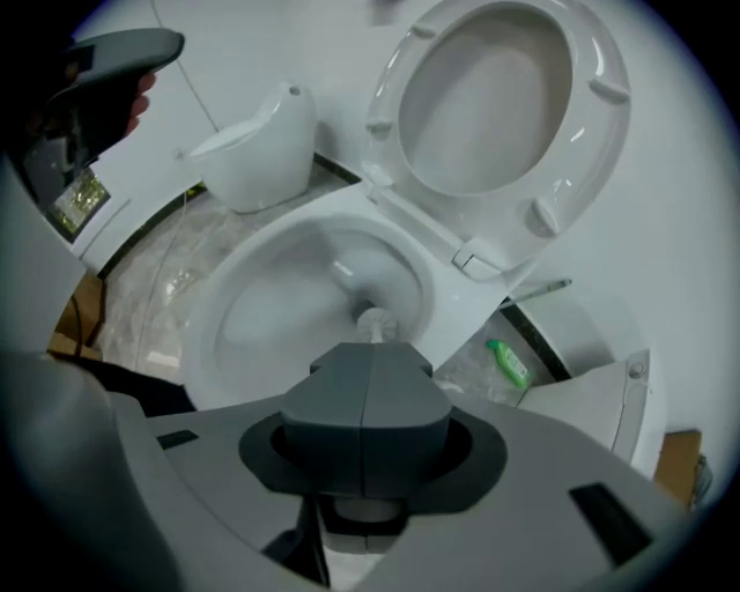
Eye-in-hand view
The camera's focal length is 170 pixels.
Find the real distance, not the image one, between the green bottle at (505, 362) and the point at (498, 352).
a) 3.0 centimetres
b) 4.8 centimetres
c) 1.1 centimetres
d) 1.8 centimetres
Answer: b) 4.8 centimetres
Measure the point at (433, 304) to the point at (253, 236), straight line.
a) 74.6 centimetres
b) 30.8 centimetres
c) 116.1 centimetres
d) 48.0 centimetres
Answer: b) 30.8 centimetres
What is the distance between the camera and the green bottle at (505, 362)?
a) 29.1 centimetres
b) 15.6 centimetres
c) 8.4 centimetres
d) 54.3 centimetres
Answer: d) 54.3 centimetres
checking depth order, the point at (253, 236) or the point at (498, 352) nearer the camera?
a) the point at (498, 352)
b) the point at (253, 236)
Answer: b) the point at (253, 236)
